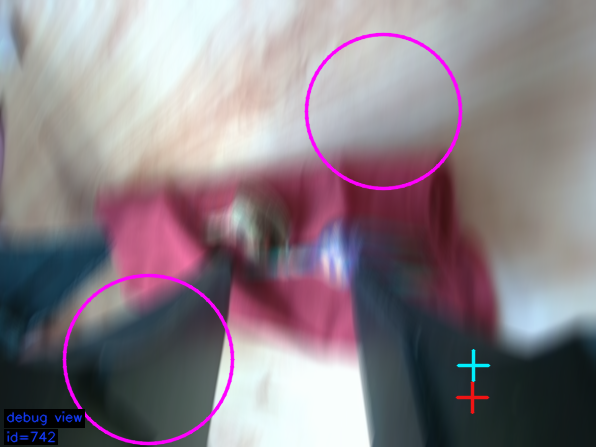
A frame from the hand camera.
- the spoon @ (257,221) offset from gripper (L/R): Left by 14 mm.
